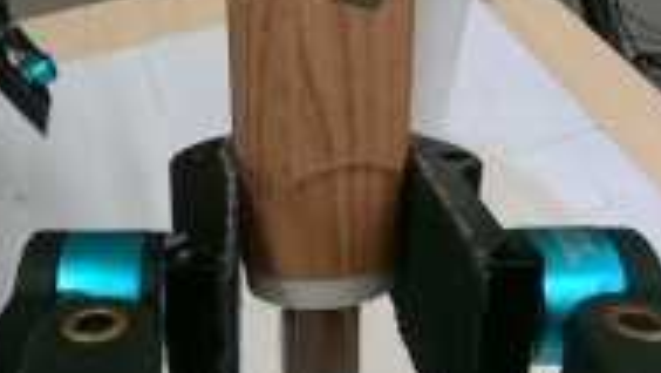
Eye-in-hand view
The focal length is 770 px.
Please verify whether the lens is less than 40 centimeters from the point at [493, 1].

No.

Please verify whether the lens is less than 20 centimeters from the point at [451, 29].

No.

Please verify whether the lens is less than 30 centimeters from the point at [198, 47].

No.

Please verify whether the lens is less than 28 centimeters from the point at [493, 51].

No.

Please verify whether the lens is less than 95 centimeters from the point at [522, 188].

Yes.

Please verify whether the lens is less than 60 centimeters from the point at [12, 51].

Yes.

